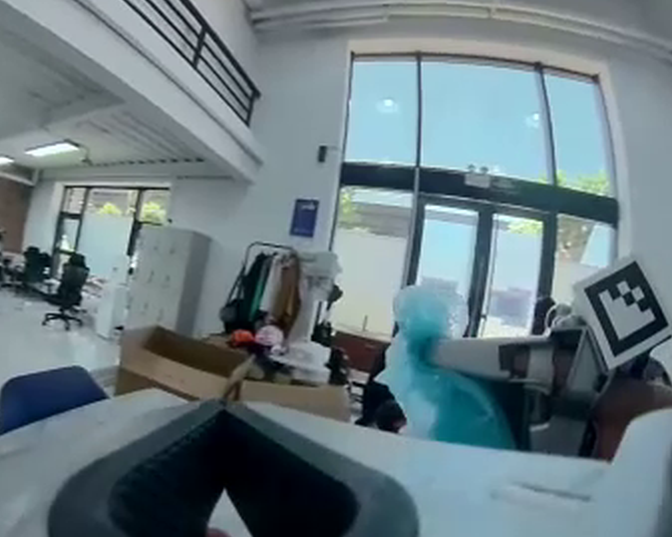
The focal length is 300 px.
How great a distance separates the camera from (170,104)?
6.178 feet

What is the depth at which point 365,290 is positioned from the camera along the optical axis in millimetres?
3583

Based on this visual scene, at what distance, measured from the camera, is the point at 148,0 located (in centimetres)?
155.5

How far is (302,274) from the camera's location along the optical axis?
3169 mm

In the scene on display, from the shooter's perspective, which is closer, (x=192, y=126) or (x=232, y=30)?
(x=192, y=126)

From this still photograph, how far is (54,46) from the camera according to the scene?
93.0 cm

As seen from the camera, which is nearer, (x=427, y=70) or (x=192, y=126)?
(x=192, y=126)

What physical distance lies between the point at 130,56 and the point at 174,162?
2.451m

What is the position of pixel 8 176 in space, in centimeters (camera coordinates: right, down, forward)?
(-558.1, -167.4, 308.4)

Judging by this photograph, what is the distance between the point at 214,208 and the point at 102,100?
1.967 metres

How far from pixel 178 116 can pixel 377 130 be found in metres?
2.452

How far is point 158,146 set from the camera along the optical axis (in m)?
3.135

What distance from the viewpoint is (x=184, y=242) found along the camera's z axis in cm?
318.7

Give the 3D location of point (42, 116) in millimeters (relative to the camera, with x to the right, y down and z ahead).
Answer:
(-2979, -1696, 1963)

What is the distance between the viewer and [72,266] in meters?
3.252

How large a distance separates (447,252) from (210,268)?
9.210ft

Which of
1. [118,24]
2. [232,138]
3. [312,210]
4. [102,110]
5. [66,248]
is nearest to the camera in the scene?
[118,24]
